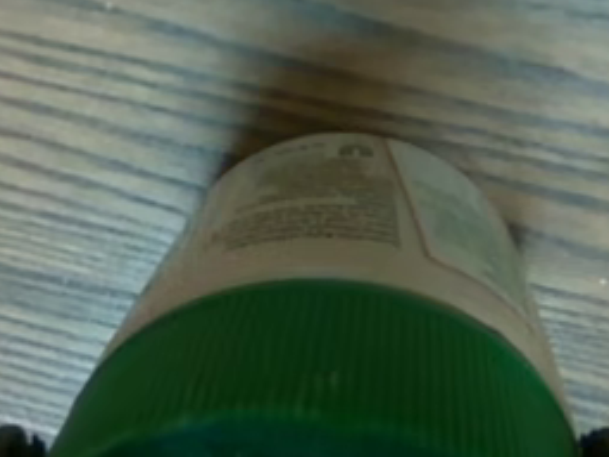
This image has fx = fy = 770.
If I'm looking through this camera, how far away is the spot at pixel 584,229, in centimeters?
It's roughly 15 cm from the lens.

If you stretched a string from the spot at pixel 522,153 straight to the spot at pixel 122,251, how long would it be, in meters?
Approximately 0.08 m.

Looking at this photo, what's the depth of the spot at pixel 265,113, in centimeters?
Around 15 cm.

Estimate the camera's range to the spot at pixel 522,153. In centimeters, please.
14 cm, roughly.

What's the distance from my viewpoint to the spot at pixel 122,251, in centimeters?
Approximately 16 cm.

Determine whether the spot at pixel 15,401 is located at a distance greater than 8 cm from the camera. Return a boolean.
True

